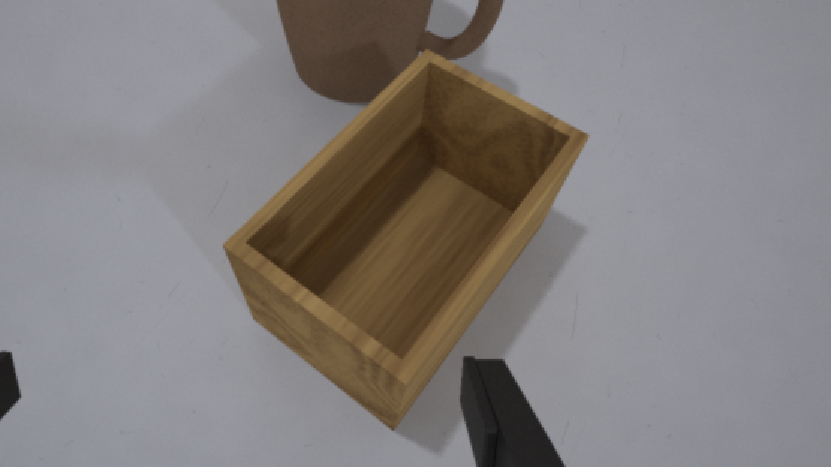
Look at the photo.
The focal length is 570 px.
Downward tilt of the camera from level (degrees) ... 59 degrees
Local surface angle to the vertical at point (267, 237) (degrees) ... 0 degrees
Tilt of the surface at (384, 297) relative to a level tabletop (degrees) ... 0 degrees
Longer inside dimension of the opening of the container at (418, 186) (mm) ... 97 mm
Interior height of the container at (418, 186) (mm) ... 55 mm
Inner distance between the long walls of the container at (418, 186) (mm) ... 58 mm
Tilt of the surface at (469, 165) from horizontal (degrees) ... 90 degrees
